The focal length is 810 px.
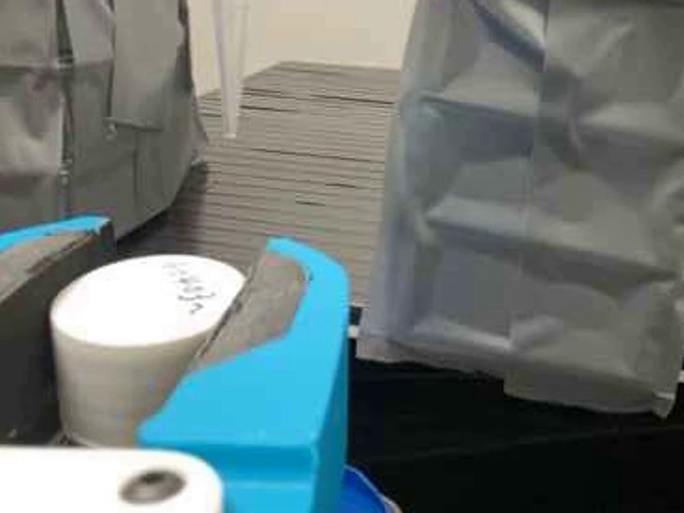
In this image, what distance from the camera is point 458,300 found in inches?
9.32

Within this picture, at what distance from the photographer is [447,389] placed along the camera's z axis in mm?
322

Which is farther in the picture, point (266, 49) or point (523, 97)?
point (266, 49)

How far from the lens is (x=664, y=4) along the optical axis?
19.0 cm

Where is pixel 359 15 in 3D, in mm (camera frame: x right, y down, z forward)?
(19, -260, 859)

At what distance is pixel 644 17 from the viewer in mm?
193

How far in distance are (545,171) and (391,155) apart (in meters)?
0.043

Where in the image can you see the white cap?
(140, 324)

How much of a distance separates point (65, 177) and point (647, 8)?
0.196 m

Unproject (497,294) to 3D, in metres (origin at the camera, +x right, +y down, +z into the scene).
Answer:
(0.045, 0.011, 0.233)

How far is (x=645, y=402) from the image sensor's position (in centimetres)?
23.6

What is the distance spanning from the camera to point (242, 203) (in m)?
0.384

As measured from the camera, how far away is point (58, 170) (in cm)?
28.2

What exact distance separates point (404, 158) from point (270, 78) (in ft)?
1.663

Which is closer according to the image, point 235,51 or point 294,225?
point 235,51

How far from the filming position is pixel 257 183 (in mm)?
413

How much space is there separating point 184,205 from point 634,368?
22.4 centimetres

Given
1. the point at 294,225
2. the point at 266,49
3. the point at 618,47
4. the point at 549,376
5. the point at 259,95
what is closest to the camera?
the point at 618,47
